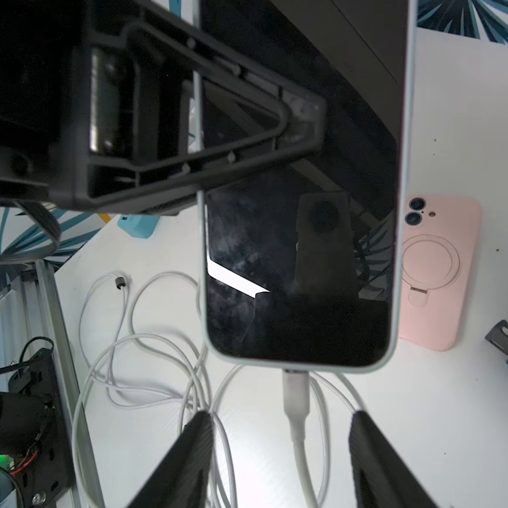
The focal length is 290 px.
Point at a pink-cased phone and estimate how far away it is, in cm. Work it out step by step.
Location: (441, 226)
Edge pixels: (431, 349), (444, 195)
Apparent size = sqrt((444 - 431)^2 + (349 - 195)^2) = 155 px
True size: about 15.6 cm
Distance = focal length * true size / apparent size = 290 * 15.6 / 155 = 29.2 cm
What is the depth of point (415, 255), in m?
0.30
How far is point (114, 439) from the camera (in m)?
0.35
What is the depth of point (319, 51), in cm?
8.8
